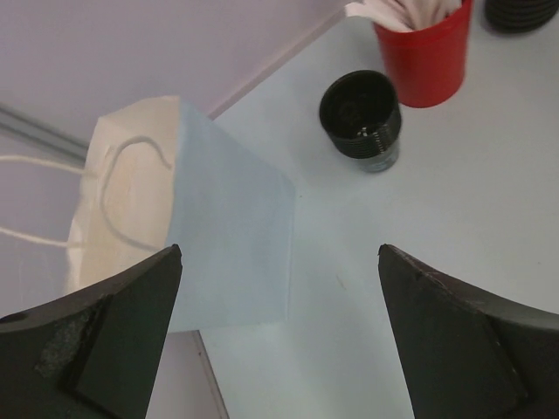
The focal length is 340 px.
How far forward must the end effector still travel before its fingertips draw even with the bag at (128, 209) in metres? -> 0.179
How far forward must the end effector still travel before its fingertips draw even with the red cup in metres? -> 0.307
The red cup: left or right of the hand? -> right
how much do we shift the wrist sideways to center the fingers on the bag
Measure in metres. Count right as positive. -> -0.180
